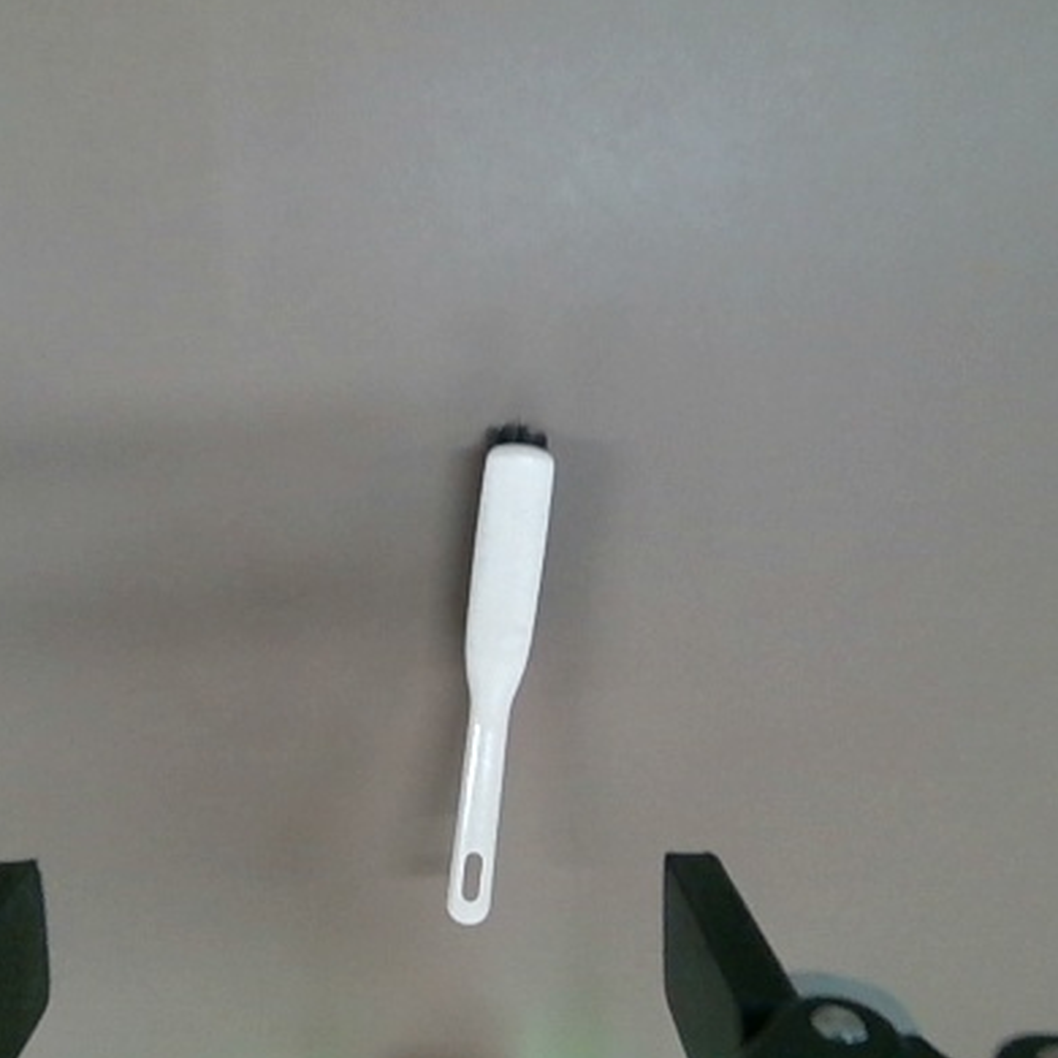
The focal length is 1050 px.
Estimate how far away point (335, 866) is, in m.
0.706
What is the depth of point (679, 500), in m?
0.639
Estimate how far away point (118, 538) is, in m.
0.657
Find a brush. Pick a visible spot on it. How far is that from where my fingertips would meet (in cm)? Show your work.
Where the fingertips would meet: pixel (355, 874), depth ≈ 16.4 cm
Brush: pixel (500, 655), depth ≈ 61.6 cm
Ahead = object depth - fingertip depth = 61.6 - 16.4 = 45.2 cm
Right of the fingertips ≈ 5.5 cm
Down from the fingertips ≈ 3.6 cm
Total distance = sqrt(ahead^2 + right^2 + down^2) = sqrt(45.2^2 + 5.5^2 + 3.6^2) = 45.7 cm
